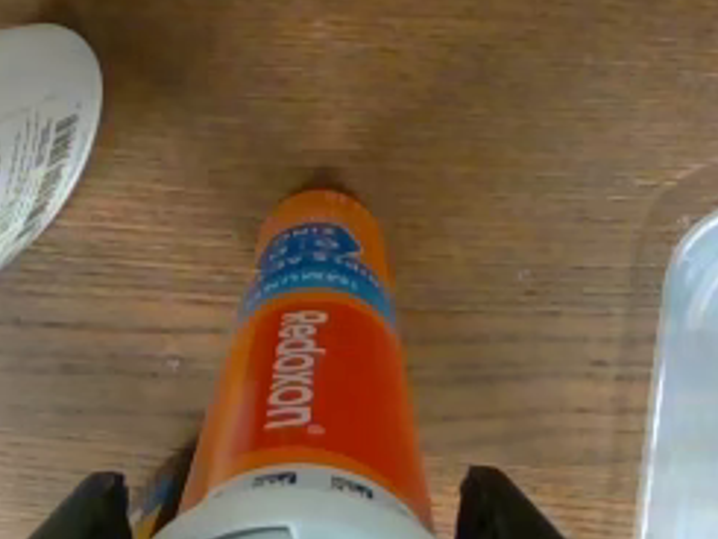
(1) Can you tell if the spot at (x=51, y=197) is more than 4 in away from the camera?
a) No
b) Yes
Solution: b)
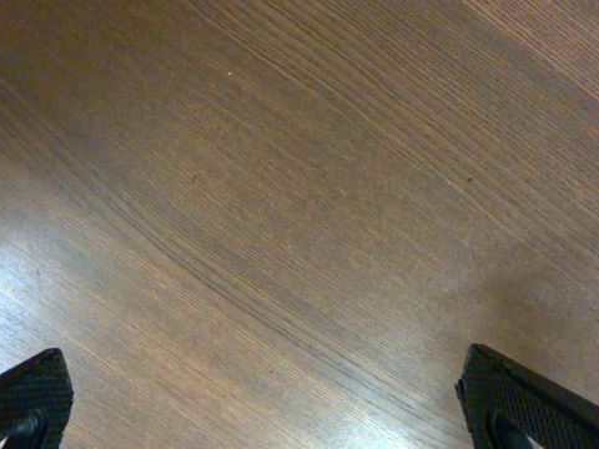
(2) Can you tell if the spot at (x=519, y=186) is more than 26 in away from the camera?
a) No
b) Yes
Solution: a)
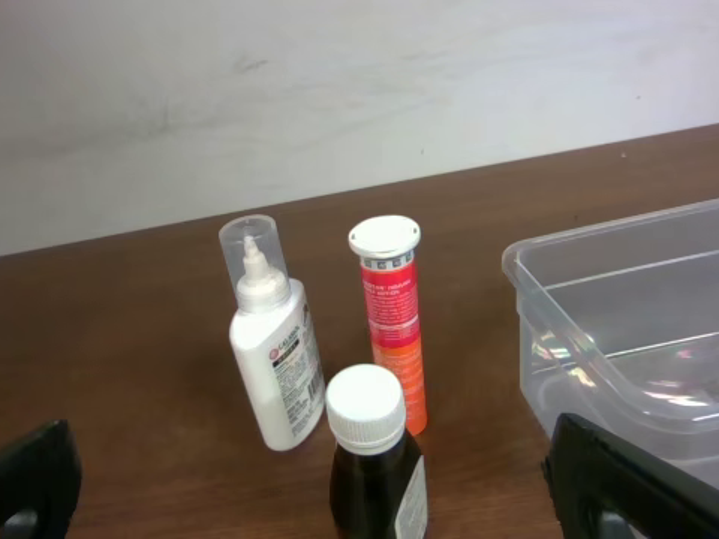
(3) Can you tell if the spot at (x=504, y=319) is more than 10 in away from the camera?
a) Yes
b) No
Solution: a)
